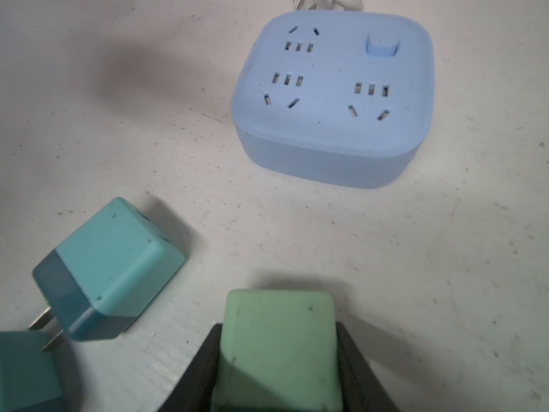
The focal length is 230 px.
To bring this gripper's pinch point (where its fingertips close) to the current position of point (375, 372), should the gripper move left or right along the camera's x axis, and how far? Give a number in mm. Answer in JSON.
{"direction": "right", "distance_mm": 40}

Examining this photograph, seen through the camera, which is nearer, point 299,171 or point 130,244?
point 130,244

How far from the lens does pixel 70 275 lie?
0.10m

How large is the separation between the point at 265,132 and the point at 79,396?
0.449 ft

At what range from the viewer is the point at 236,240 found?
12.1cm

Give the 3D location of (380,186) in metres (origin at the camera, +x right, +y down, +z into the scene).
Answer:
(0.055, -0.009, 0.119)

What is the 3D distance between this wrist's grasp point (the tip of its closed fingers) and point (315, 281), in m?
0.03

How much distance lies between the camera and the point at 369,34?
0.12m

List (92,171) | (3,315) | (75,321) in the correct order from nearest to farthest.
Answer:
(75,321) → (3,315) → (92,171)

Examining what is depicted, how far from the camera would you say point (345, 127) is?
0.10 metres

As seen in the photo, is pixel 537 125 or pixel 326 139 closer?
pixel 326 139

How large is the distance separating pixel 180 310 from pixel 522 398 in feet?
0.46

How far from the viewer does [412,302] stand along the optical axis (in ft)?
0.33

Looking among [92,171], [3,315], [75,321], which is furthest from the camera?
[92,171]

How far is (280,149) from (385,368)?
9.9cm

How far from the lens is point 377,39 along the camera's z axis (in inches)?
4.65

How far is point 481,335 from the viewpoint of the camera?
93 millimetres

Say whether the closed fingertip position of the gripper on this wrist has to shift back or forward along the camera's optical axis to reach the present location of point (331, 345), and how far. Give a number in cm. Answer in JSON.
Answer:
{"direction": "back", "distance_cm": 1.8}

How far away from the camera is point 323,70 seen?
0.389 feet

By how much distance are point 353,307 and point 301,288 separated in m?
0.02

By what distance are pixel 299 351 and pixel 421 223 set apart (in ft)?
0.27

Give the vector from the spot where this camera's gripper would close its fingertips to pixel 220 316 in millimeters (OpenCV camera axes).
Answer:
(-25, -1, 13)

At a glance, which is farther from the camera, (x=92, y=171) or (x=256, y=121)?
(x=92, y=171)

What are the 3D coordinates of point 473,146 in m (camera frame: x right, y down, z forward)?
(0.110, -0.031, 0.126)

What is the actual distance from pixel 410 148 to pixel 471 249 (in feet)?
0.18

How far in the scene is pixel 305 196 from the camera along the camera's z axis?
0.13 metres

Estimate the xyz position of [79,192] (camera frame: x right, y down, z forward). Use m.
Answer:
(-0.121, -0.008, 0.145)
